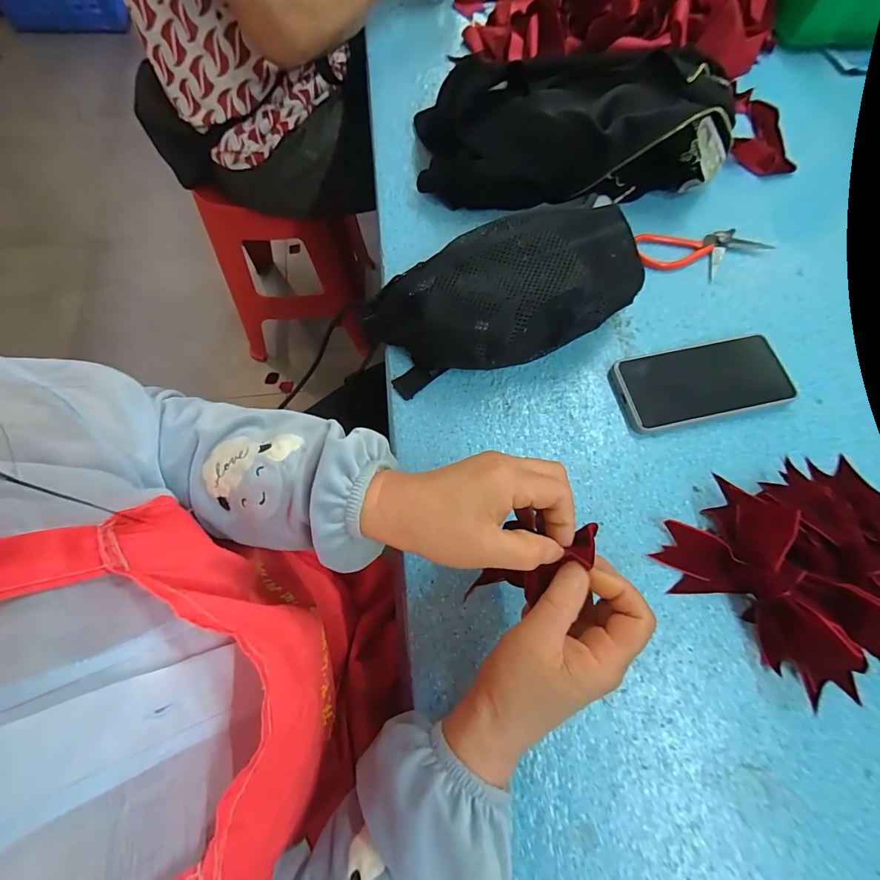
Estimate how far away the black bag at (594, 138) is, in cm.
47.6
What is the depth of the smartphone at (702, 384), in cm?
41.0
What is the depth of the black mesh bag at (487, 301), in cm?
39.0
